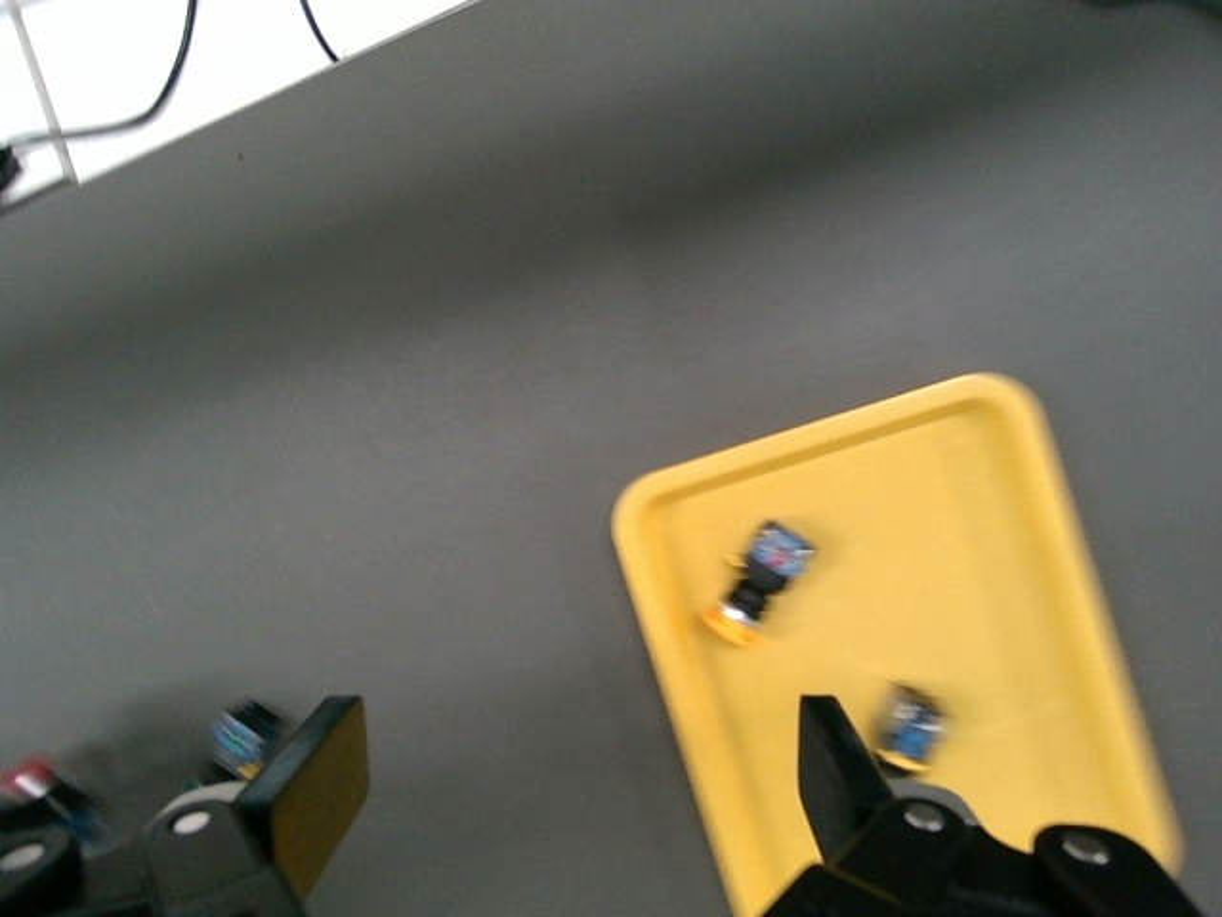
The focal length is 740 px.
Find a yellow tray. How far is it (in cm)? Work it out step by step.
Location: (948, 583)
Endpoints: (681, 745), (1104, 609)
Apparent span = √((1104 - 681)² + (745 - 609)²) = 444 px
Actual span ≈ 27.6 cm
Distance = focal length · actual span / apparent span = 740 · 27.6 / 444 = 46.0 cm
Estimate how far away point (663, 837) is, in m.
0.521
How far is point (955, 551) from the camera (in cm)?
47.5
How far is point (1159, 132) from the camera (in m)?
0.441
